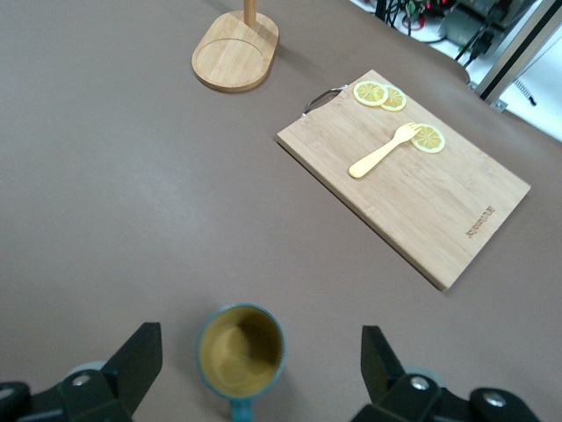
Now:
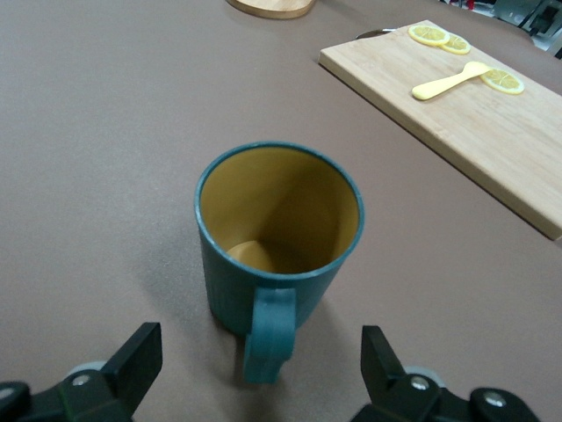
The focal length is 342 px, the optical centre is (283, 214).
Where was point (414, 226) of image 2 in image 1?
[343, 295]
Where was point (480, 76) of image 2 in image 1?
[409, 140]
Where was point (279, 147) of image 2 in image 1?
[238, 306]
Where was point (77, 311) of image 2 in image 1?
hidden
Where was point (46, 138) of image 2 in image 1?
[88, 261]
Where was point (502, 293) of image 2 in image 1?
[397, 339]
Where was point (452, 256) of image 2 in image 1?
[367, 316]
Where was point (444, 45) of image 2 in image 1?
[383, 104]
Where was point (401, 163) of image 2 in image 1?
[338, 240]
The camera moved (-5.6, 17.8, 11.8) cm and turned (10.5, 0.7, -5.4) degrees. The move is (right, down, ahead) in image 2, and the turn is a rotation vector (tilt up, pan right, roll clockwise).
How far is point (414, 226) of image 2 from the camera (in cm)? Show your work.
In image 1: (343, 295)
Lens distortion: small
Without the rotation = (343, 295) rotated by (-10.5, -0.7, 5.4) degrees = (331, 370)
Parallax in y = 370 - 226 = 144 px
Pixels from centre = 370 - 214 = 156 px
Depth = (focal length * move down - pixels from centre * move ahead) / parallax = (342 * 17.8 - 156 * 11.8) / 144 = (6087.6 - 1840.8) / 144 = 4246.8 / 144 = 29.5 cm
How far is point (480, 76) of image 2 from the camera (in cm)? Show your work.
In image 1: (409, 140)
Lens distortion: small
Without the rotation = (409, 140) rotated by (-10.5, -0.7, 5.4) degrees = (405, 215)
Parallax in y = 215 - 76 = 139 px
Pixels from centre = 215 - 214 = 1 px
Depth = (focal length * move down - pixels from centre * move ahead) / parallax = (342 * 17.8 - 1 * 11.8) / 139 = (6087.6 - 11.8) / 139 = 6075.8 / 139 = 43.7 cm
